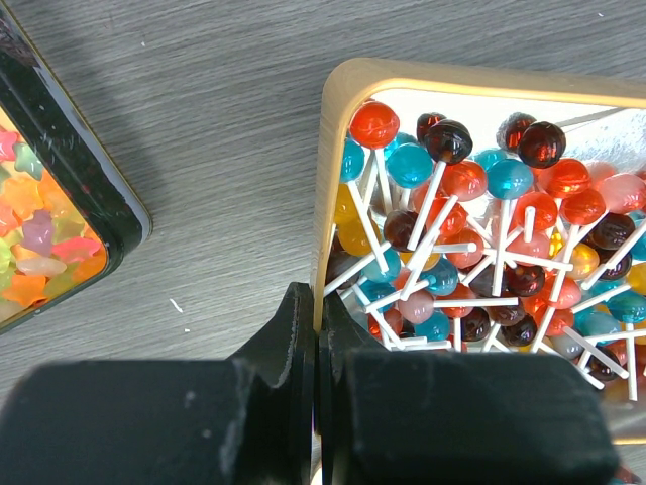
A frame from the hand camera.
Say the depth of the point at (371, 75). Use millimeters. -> 103 millimetres.
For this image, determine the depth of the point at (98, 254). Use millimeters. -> 208 millimetres.
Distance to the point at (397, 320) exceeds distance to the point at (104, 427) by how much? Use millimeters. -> 125 millimetres.
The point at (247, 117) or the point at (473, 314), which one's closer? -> The point at (473, 314).
